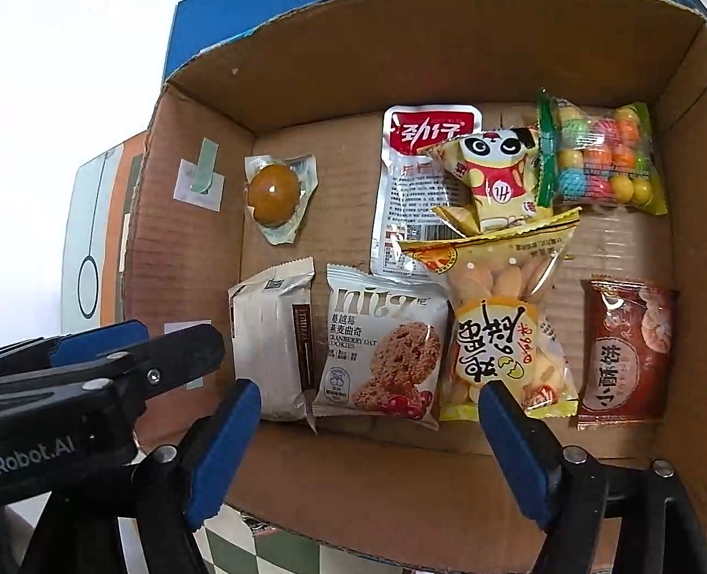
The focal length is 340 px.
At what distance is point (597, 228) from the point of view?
16.0 centimetres

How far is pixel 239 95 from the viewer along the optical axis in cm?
19.9

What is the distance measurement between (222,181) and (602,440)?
312 mm

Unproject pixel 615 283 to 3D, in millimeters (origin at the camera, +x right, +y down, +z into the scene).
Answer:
(151, -3, 155)

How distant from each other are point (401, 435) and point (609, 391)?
0.132 metres

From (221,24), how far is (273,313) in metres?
0.744

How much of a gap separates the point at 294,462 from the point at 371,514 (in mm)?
64

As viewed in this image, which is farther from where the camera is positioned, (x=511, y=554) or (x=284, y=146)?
(x=284, y=146)

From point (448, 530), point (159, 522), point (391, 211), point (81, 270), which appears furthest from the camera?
point (81, 270)

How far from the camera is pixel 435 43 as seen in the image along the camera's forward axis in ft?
0.463

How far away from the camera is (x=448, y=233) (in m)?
0.185

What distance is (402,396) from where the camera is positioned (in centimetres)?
18.0

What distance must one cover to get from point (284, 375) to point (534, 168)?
0.194 metres

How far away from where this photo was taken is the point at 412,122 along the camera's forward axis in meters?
0.200

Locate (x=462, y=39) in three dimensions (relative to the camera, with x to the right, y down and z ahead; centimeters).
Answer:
(5.3, -12.7, 13.4)

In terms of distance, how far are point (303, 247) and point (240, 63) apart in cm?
13.2

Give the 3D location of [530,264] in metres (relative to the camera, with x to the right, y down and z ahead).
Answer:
(0.085, -0.011, 0.149)

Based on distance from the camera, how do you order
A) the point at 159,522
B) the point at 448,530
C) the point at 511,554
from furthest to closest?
the point at 448,530 → the point at 511,554 → the point at 159,522

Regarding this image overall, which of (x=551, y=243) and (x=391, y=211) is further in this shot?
(x=391, y=211)

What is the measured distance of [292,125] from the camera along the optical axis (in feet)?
0.787

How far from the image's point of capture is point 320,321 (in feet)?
0.744

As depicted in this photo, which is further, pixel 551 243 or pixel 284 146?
pixel 284 146

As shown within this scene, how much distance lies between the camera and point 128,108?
56.2 cm
